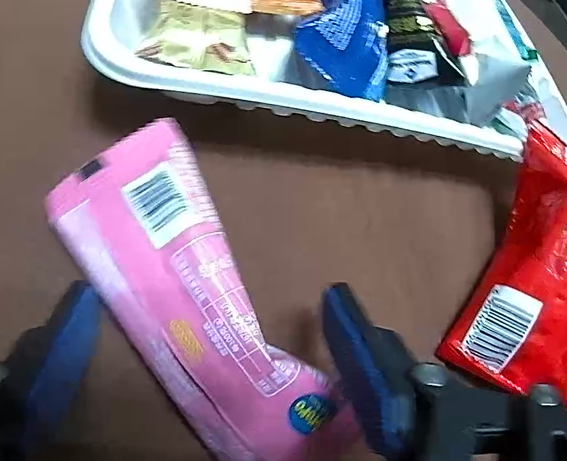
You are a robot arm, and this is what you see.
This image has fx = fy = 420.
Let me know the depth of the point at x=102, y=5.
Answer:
Estimated at 0.12 m.
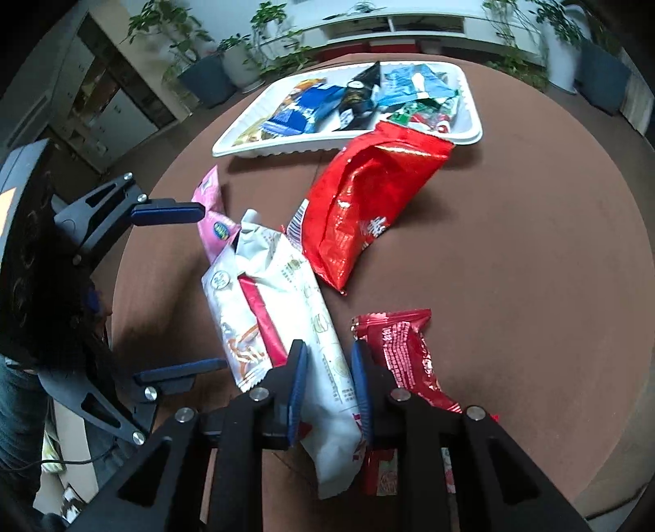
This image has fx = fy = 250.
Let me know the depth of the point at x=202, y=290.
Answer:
Estimated at 0.20 m.
